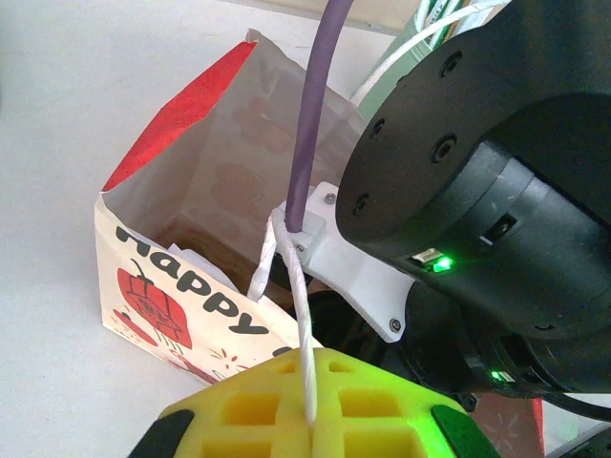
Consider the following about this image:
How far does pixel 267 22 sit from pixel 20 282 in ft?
1.574

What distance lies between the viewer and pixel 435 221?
7.3 cm

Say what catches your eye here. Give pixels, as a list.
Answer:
- red-and-white paper bag [182, 259]

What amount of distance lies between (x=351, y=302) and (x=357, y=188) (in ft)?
0.245

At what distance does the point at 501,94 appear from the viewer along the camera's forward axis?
67 mm

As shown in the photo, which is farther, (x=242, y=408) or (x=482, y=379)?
(x=482, y=379)

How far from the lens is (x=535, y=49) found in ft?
0.213

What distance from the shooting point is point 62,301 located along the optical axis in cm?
32.9

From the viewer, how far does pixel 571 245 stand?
0.239ft

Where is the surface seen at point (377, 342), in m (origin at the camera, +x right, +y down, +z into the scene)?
(0.032, 0.051, 0.169)

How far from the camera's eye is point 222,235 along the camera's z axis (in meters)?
0.361

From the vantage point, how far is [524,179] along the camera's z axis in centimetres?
6.7

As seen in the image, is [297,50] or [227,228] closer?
[227,228]

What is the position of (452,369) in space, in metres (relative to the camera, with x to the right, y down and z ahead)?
(0.061, 0.058, 0.154)

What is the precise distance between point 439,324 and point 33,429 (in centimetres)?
32.1

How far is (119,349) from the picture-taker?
33.3 cm

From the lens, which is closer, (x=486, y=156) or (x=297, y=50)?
(x=486, y=156)

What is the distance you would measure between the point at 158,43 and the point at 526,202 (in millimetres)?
520
